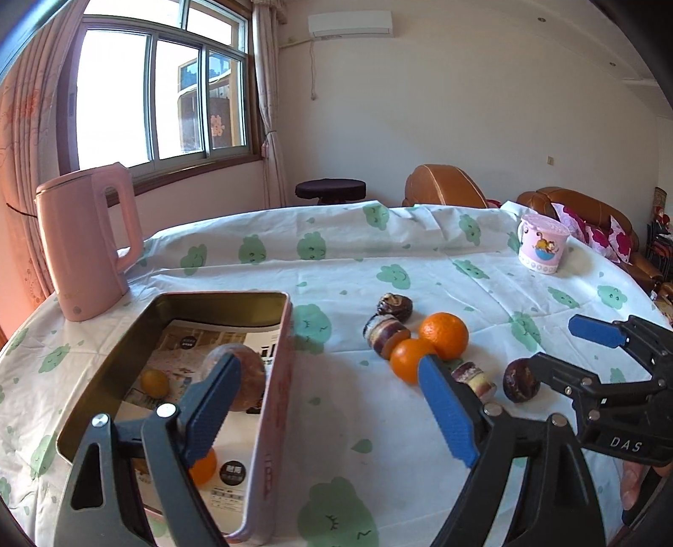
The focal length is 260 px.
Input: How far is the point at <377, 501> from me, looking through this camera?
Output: 10.6 cm
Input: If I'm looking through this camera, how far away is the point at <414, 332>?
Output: 24.3 cm
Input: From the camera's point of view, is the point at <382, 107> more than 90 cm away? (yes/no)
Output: yes
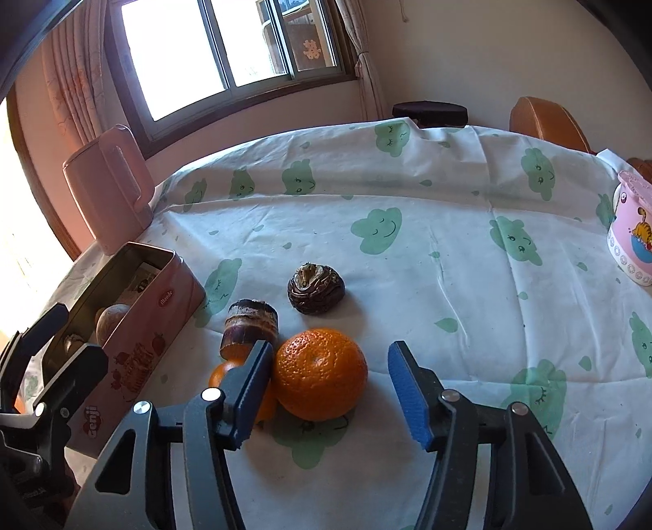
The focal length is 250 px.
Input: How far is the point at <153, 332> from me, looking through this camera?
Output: 15.5 cm
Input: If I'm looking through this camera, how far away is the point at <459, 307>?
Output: 14.1 cm
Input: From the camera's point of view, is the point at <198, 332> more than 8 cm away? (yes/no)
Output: yes
